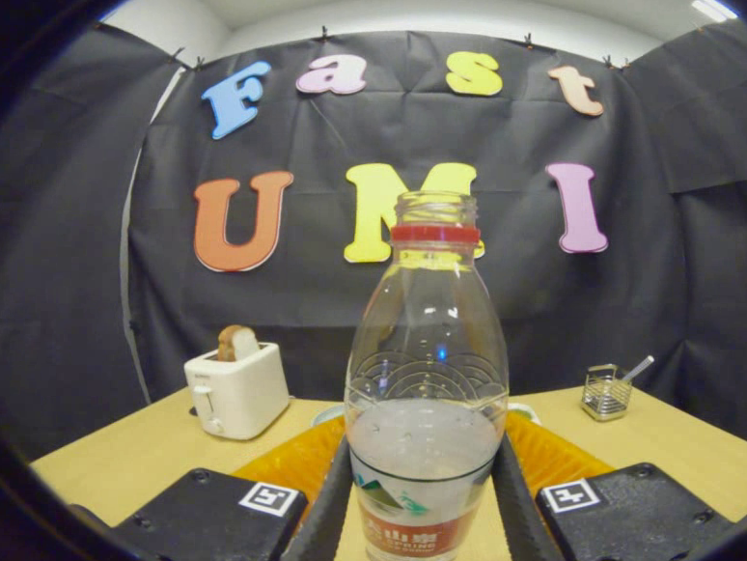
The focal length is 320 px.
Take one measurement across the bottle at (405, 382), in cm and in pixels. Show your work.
Physical span ≈ 5.4 cm
Edge pixels: (346, 382), (508, 382)
Span in pixels = 508 − 346 = 162 px
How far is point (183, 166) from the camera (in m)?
0.70
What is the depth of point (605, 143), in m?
0.80
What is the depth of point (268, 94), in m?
0.74
